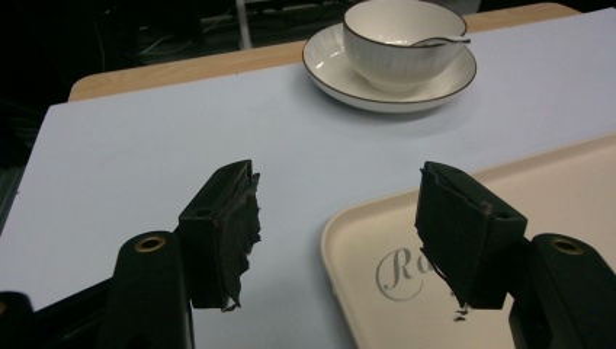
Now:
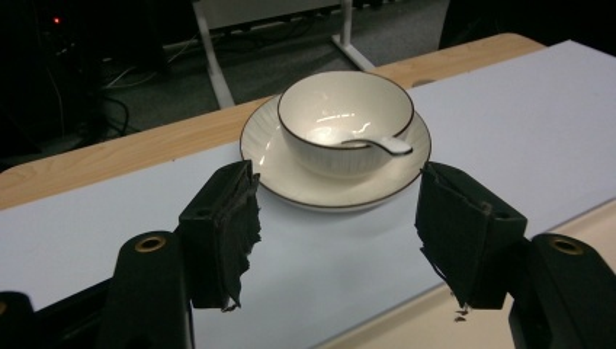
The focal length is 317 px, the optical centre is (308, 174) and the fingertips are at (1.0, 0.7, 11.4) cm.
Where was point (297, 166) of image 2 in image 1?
[354, 79]
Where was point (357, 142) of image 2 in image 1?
[416, 44]
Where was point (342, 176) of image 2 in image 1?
[395, 85]
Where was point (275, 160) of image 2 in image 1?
[330, 76]
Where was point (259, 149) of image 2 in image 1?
[317, 65]
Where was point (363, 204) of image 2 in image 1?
[416, 105]
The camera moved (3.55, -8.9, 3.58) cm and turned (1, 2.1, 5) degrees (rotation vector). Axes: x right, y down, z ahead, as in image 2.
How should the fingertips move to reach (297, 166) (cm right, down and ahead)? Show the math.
Match in image 1: (354, 79)
Lens distortion: small
Without the rotation = (354, 79) rotated by (-1, -2.1, -5) degrees = (334, 82)
Parallax in y = 82 - 166 = -84 px
Pixels from centre = 82 - 174 = -92 px
Depth = (focal length * move down - pixels from centre * move ahead) / parallax = (317 * (-8.9) - (-92) * 3.58) / (-84) = (-2821.3 - (-329.36)) / (-84) = -2491.94 / (-84) = 29.7 cm
Right of the camera = (x - centre x) * depth / focal length = (297 - 308) * 29.7 / 317 = -1.0 cm
Down from the camera = (y - centre y) * depth / focal length = (166 - 174) * 29.7 / 317 = -0.7 cm
From the fingertips = (right, down, depth) - fingertips = (-1.0, -0.7, 29.7) - (1.0, 0.7, 11.4) = (-2.0, -1.4, 18.3) cm
Between the fingers? no
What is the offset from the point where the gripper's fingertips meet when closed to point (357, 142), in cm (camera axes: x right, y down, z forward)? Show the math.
Match in image 1: (416, 44)
Lens distortion: small
Without the rotation = (416, 44) rotated by (-1, -2.1, -5) degrees = (391, 44)
Parallax in y = 44 - 142 = -98 px
Pixels from centre = 44 - 174 = -130 px
Depth = (focal length * move down - pixels from centre * move ahead) / parallax = (317 * (-8.9) - (-130) * 3.58) / (-98) = (-2821.3 - (-465.4)) / (-98) = -2355.9 / (-98) = 24.0 cm
Right of the camera = (x - centre x) * depth / focal length = (357 - 308) * 24.0 / 317 = 3.7 cm
Down from the camera = (y - centre y) * depth / focal length = (142 - 174) * 24.0 / 317 = -2.4 cm
From the fingertips = (right, down, depth) - fingertips = (3.7, -2.4, 24.0) - (1.0, 0.7, 11.4) = (2.7, -3.1, 12.6) cm
Between the fingers? no
